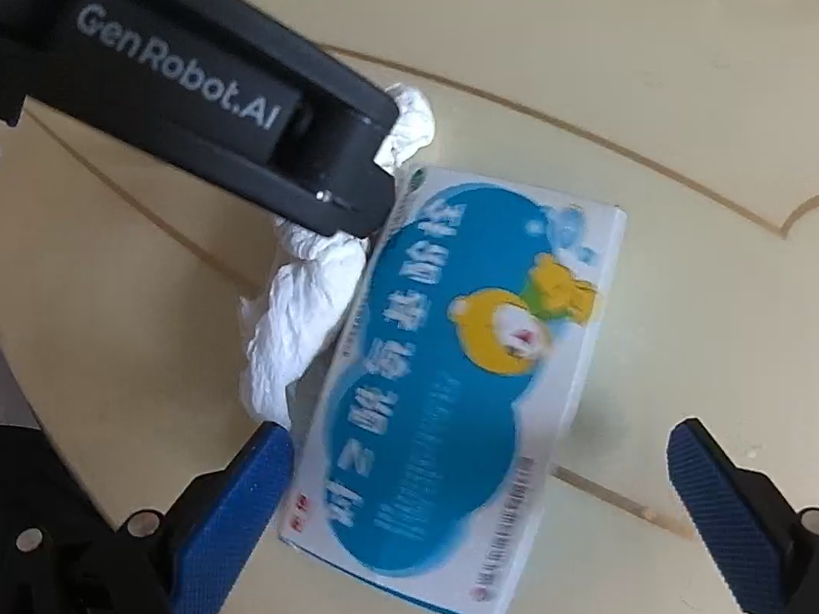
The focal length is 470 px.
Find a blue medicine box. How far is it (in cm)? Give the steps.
Position in the image: (462, 389)
Edges: (334, 351), (568, 427)
Span in the image = √((568 − 334)² + (427 − 351)²) = 246 px
Real span ≈ 6.1 cm
Distance from the camera = focal length × real span / span in the image = 470 × 6.1 / 246 = 11.7 cm
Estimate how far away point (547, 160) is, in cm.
14.7
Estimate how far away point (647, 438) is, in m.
0.119
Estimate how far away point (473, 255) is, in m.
0.119
